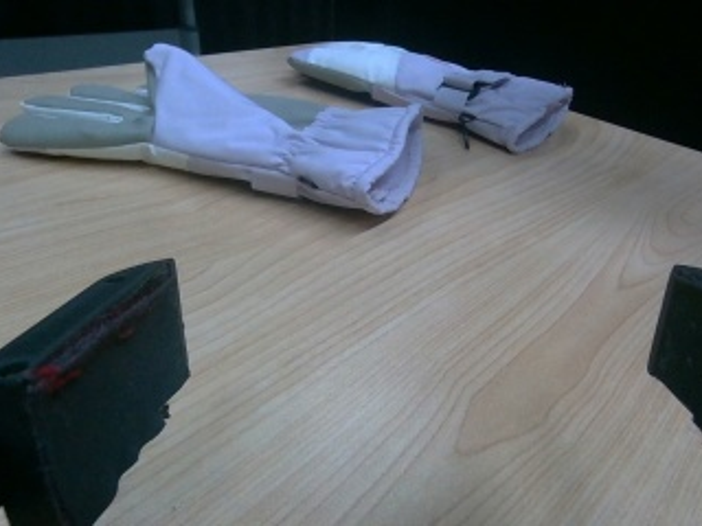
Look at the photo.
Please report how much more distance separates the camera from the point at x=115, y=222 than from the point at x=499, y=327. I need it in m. 0.047
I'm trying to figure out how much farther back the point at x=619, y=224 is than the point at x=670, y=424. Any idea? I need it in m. 0.112
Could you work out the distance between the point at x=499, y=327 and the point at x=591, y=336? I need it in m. 0.038
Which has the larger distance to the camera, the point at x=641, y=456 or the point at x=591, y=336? point at x=591, y=336
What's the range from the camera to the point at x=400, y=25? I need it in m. 0.634
